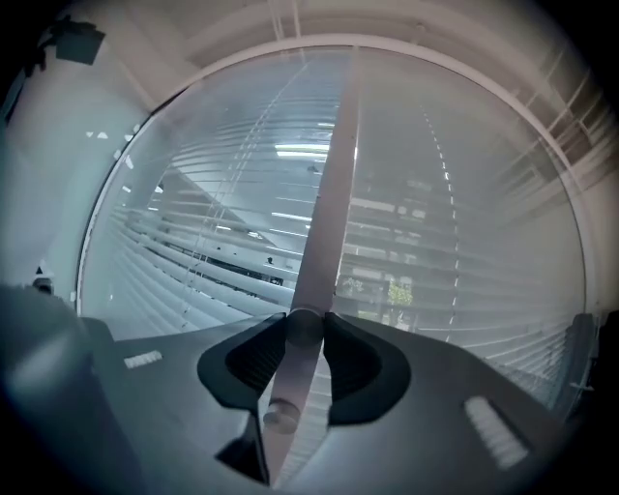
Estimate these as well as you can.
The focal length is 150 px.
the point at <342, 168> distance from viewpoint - 127 mm
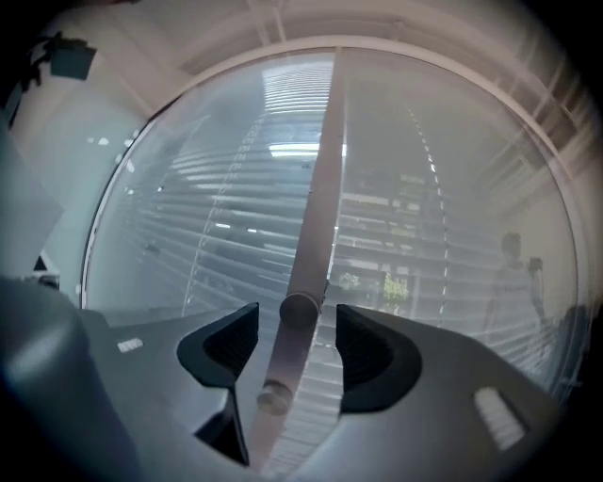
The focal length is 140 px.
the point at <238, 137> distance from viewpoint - 249 mm
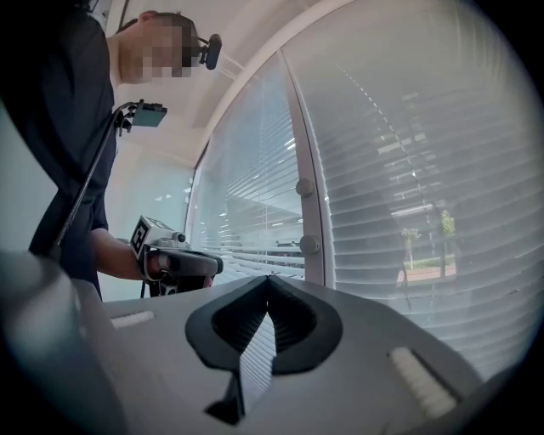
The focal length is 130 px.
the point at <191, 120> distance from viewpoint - 1751 mm
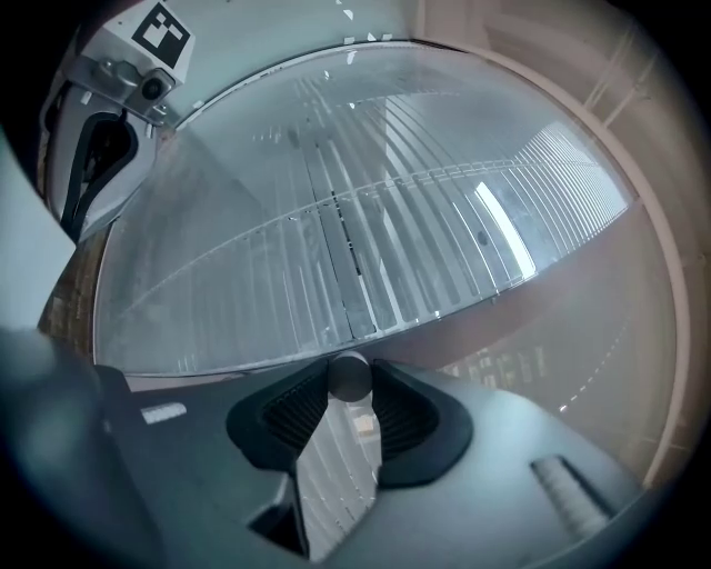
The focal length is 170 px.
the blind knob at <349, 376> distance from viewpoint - 102 mm
